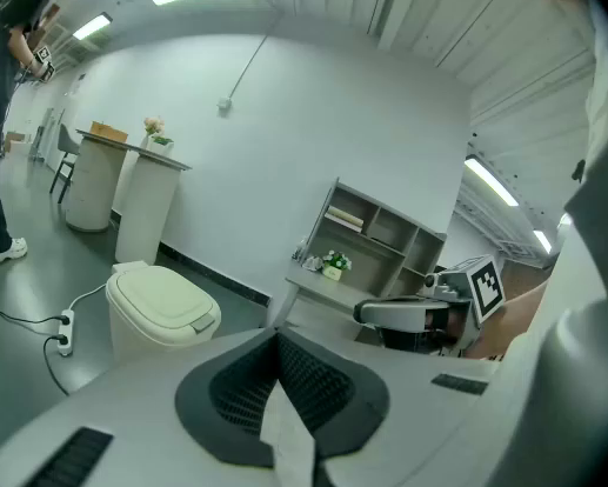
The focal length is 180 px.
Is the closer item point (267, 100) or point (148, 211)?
point (148, 211)

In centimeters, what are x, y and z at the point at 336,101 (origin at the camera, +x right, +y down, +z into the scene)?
(30.7, -117.1, 124.1)

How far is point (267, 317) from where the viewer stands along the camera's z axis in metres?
1.42

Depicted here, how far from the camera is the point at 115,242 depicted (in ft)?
3.33

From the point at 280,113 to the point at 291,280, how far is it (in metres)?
1.31

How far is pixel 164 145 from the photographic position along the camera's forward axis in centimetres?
121.1

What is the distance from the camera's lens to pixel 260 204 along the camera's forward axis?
132.1cm

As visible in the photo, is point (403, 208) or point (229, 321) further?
point (403, 208)

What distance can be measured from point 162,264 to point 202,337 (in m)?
1.22

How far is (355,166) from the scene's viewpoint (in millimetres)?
1312

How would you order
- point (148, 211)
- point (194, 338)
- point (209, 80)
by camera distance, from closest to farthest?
point (194, 338) < point (148, 211) < point (209, 80)

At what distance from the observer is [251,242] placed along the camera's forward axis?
1.35 metres

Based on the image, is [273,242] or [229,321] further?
[273,242]

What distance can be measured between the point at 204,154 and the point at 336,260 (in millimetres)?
1390

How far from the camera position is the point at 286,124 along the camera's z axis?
4.107ft

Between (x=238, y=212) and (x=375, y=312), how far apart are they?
1.32 metres

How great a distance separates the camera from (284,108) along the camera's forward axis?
1234mm

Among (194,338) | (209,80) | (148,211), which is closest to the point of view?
(194,338)

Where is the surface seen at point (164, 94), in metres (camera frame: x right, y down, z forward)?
(-1.410, -1.578, 1.156)

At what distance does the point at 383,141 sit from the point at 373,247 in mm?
866

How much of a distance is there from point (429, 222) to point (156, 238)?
217.2 cm

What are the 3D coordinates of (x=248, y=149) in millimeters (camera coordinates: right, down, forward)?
(-428, -754, 1267)

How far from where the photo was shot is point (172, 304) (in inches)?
14.50
